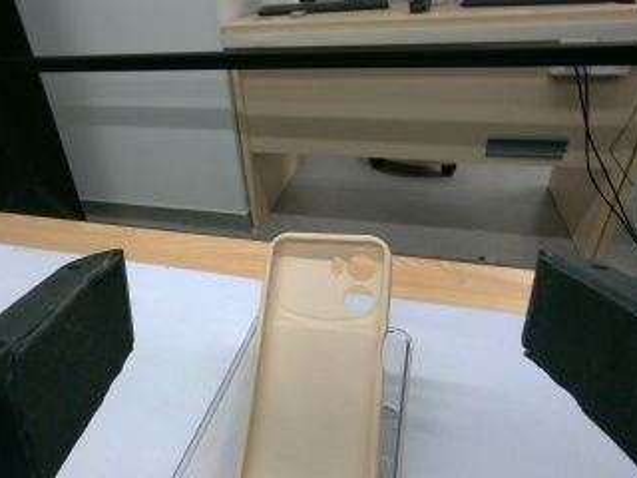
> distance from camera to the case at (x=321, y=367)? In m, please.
Roughly 0.3 metres.
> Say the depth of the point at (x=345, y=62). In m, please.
Roughly 1.0 metres.
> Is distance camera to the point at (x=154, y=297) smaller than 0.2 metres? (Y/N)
N.
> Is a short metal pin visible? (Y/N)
N.
